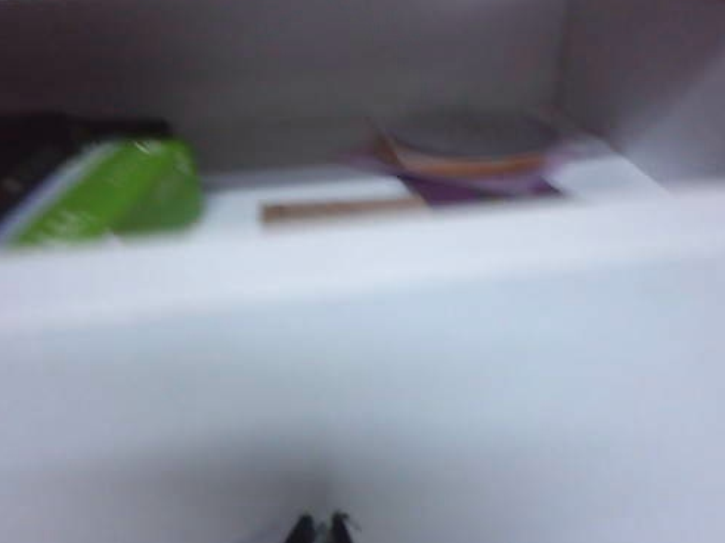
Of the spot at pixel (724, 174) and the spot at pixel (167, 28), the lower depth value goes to the spot at pixel (724, 174).
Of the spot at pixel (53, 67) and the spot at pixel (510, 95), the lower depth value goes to the spot at pixel (53, 67).
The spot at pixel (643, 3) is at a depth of 0.413 m.
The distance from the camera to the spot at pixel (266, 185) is 0.410 m.
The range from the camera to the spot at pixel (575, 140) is 0.462 m.
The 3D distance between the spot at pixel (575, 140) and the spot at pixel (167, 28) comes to 0.279 m.
